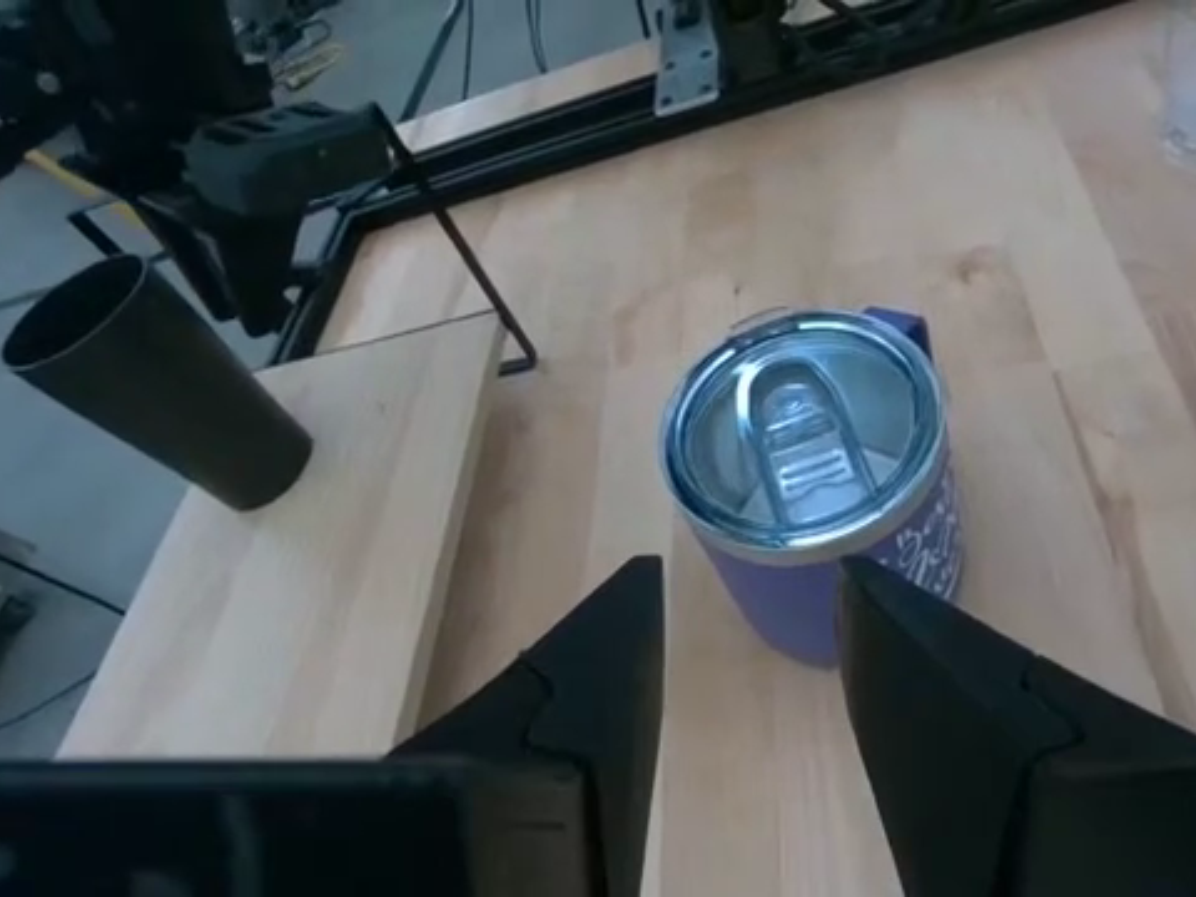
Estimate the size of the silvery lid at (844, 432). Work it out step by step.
True size ≈ 9.7 cm
Edge pixels: (664, 432), (943, 432)
Size in pixels = 943 - 664 = 279 px
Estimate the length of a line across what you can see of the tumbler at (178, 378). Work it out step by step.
True size ≈ 6.6 cm
Edge pixels: (120, 437), (221, 336)
Size in pixels = √((221 - 120)² + (437 - 336)²) = 143 px
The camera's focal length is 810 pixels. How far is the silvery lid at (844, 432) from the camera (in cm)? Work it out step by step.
Distance = focal length · true size / size in pixels = 810 · 9.7 / 279 = 28.2 cm
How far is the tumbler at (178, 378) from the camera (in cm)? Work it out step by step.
Distance = focal length · true size / size in pixels = 810 · 6.6 / 143 = 37.4 cm
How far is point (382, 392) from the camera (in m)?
0.47
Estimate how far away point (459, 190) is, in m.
0.66
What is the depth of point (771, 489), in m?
0.27
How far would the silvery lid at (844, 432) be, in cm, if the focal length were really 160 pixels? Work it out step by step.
Distance = focal length · true size / size in pixels = 160 · 9.7 / 279 = 5.6 cm
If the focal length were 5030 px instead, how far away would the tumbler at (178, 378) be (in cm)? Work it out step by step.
Distance = focal length · true size / size in pixels = 5030 · 6.6 / 143 = 232.2 cm
